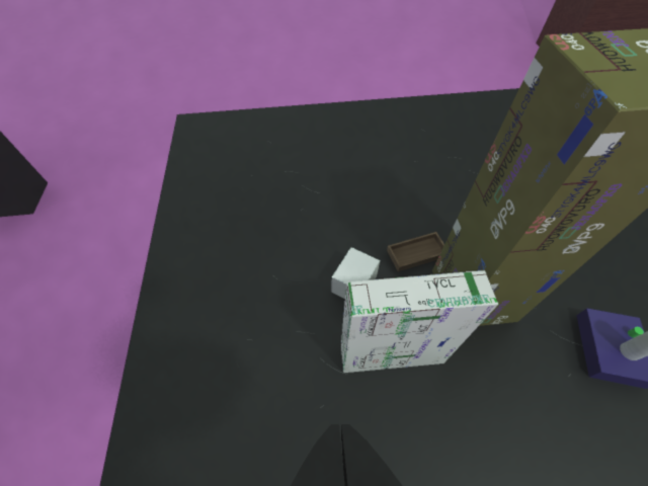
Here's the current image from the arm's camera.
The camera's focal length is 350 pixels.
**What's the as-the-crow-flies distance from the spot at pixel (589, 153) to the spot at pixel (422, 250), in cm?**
25.2

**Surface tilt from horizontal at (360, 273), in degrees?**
0

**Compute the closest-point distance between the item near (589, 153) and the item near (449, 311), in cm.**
1.9

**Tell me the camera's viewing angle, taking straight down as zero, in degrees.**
35

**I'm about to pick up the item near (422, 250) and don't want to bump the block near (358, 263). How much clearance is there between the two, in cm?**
2.6

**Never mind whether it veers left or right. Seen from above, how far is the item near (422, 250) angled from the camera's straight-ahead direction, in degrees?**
72

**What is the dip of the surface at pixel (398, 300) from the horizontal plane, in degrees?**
0

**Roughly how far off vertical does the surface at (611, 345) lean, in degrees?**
90

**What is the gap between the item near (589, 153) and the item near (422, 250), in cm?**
1.2

